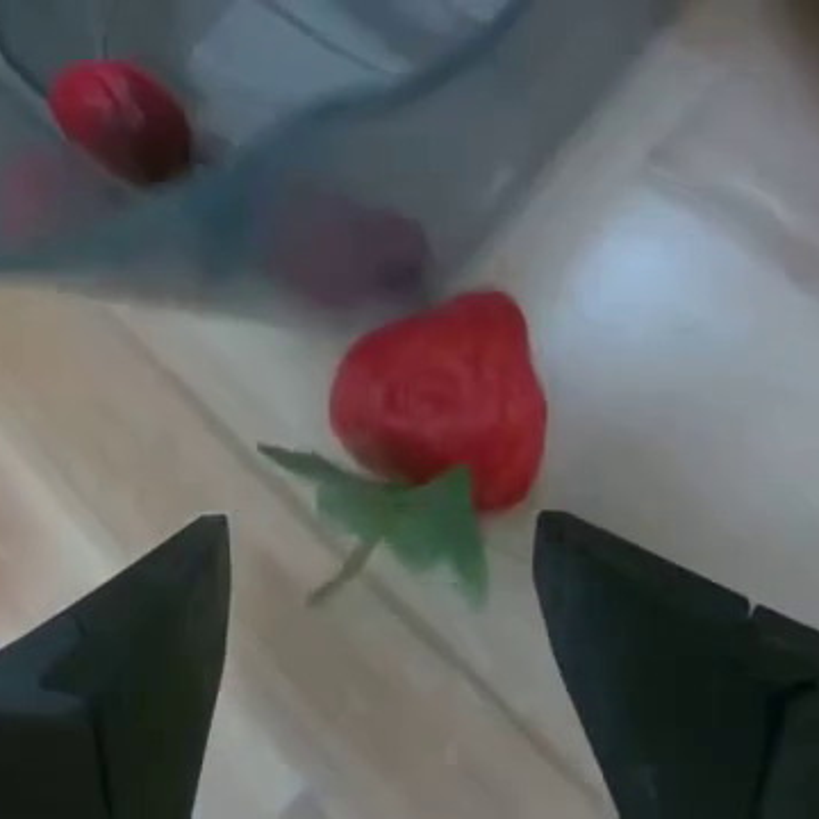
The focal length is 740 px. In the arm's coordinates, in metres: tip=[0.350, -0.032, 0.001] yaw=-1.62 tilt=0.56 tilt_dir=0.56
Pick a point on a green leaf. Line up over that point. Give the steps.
Green leaf: at (435, 524)
Going straight down, the gripper lands at: (404, 534)
Offset right in the image ≈ 0.005 m
Offset up in the image ≈ 0.001 m
Image right, in the arm's axes = (cos(yaw), sin(yaw)) = (cos(-1.62), sin(-1.62)) = (-0.049, -0.999)
Image up, in the arm's axes = (-sin(yaw), cos(yaw)) = (0.999, -0.049)
Move = offset right × image right + offset up × image up = 0.005 × (-0.049, -0.999) + 0.001 × (0.999, -0.049) = (0.001, -0.005) m
Goal = tip + move = (0.350, -0.032) + (0.001, -0.005) = (0.351, -0.037) m
Distance to move = √(0.001² + (-0.005)²) = 0.005 m
Lined up already (within 0.02 m)? 0.005 < 0.02, so yes
